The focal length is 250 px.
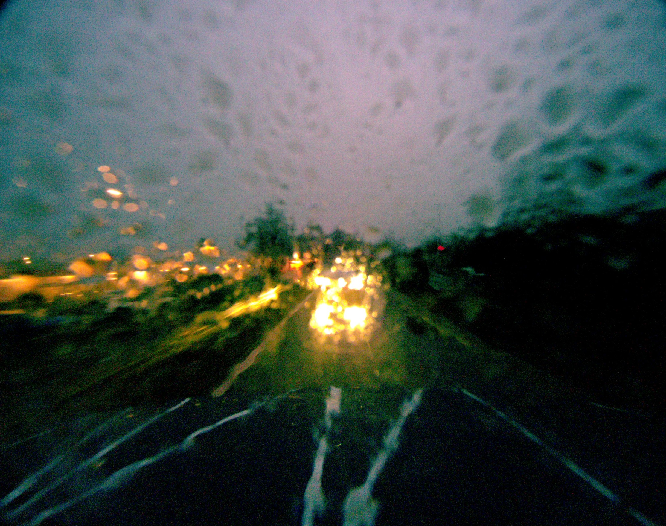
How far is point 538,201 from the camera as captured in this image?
3.75 metres

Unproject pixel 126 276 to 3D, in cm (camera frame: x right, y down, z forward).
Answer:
(-3340, 215, 4093)

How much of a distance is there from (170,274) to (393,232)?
47.1 metres

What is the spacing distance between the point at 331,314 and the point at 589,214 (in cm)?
909

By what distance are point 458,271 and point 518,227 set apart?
72.6ft

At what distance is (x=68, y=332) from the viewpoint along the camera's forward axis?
12.0 m

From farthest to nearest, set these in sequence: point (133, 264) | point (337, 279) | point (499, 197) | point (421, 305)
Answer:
1. point (133, 264)
2. point (337, 279)
3. point (421, 305)
4. point (499, 197)

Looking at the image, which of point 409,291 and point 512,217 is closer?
point 512,217

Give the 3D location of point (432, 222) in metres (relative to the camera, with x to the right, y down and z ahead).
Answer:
(12.08, -4.93, 30.05)

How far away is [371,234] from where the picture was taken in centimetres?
6222

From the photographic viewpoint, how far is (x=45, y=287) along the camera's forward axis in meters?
29.0

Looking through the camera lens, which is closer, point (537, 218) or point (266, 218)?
point (537, 218)

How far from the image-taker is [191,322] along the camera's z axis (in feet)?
51.3

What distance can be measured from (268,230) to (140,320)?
1011cm

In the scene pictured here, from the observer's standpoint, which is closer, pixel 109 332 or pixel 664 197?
pixel 664 197

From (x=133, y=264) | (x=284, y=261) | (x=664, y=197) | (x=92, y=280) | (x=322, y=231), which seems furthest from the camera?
(x=133, y=264)

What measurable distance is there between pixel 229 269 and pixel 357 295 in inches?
2454

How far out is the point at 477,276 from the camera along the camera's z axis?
18.6 metres

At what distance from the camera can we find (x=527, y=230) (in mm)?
3704

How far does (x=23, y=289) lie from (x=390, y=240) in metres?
41.7

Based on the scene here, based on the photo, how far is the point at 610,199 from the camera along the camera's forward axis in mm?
3108

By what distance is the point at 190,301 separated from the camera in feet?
66.4

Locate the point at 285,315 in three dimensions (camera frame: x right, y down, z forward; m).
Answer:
(-1.57, 1.76, 8.36)
